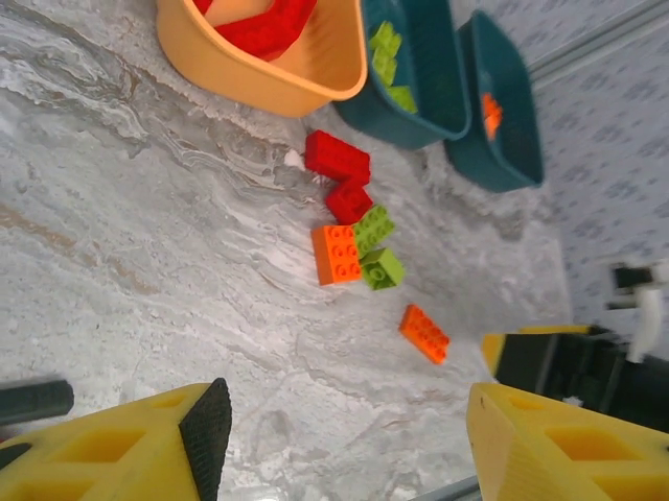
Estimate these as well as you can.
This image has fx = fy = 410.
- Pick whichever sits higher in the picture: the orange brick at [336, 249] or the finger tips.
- The orange brick at [336, 249]
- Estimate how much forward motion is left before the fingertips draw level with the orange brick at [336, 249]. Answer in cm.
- About 23.5 cm
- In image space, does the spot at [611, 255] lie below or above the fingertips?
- Above
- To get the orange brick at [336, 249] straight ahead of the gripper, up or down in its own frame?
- Down
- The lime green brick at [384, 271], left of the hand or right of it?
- Right
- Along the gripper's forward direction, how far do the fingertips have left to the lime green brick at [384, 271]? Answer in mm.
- About 250 mm
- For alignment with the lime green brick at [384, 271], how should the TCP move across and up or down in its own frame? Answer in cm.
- 3.5 cm right; 10.1 cm down
